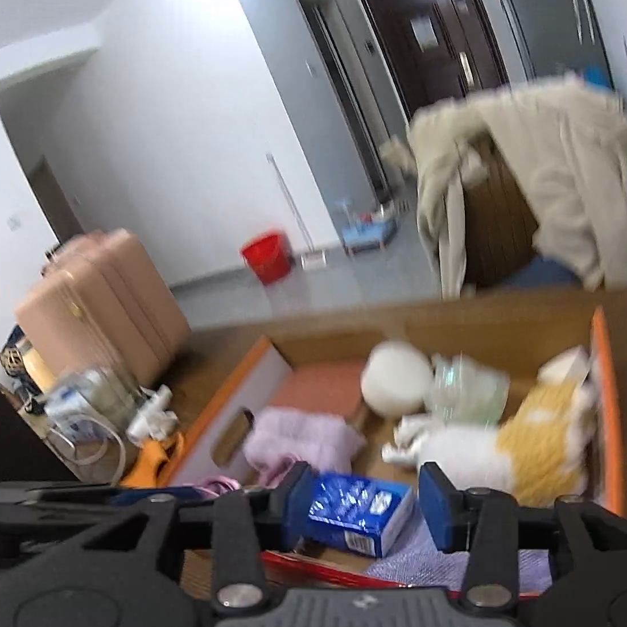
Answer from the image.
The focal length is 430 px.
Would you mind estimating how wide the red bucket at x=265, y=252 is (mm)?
About 303 mm.
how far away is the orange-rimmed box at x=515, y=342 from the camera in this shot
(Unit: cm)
About 34.5 cm.
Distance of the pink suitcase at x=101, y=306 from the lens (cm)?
About 50.4 cm.
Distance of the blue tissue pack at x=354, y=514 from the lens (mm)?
About 264 mm.
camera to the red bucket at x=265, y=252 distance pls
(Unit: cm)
About 285.1 cm.
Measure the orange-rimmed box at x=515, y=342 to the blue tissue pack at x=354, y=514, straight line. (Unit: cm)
About 19.6 cm.
